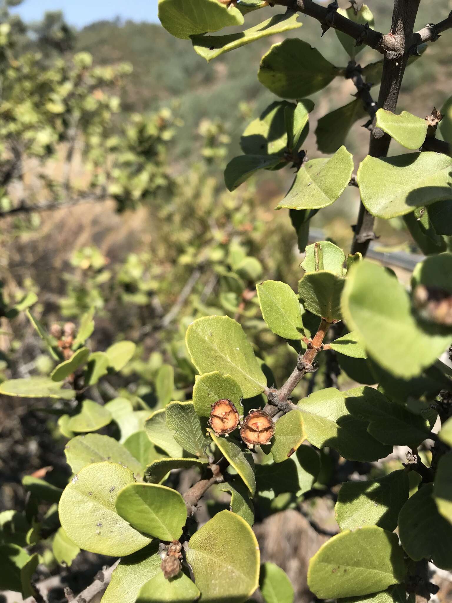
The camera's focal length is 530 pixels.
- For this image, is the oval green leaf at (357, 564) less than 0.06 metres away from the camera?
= no
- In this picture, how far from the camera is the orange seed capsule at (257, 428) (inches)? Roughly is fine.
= 4
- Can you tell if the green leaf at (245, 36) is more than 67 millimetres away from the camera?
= yes
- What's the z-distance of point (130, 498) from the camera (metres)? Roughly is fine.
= 0.08
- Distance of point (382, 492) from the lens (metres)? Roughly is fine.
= 0.09
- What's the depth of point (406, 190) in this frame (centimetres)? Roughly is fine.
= 9
